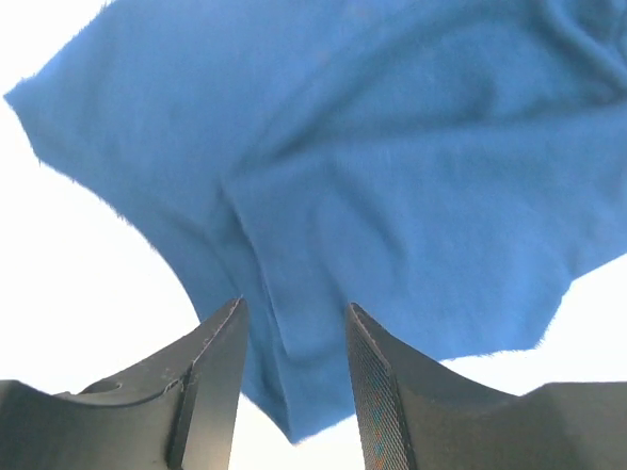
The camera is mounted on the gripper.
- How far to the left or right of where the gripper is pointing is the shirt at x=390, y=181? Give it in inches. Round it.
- Should be 2 in to the right.
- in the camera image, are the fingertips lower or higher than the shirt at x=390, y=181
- In the camera image, the fingertips appear lower than the shirt at x=390, y=181.
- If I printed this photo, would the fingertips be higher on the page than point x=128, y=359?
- Yes.
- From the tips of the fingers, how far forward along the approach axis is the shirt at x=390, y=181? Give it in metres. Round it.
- 0.08 m from the fingertips.
